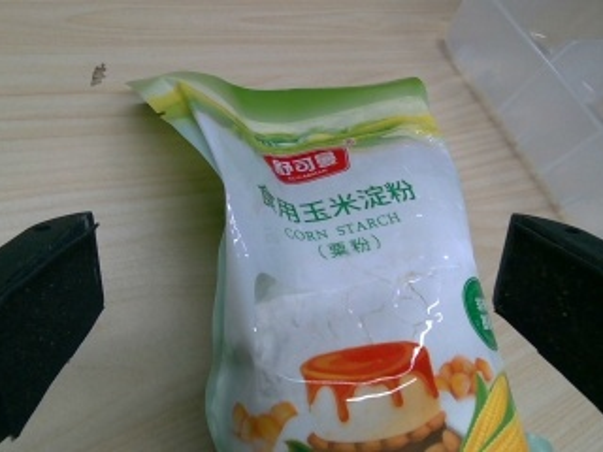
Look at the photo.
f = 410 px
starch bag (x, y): <353, 283>
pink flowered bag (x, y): not visible
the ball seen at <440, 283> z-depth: no ball in this image
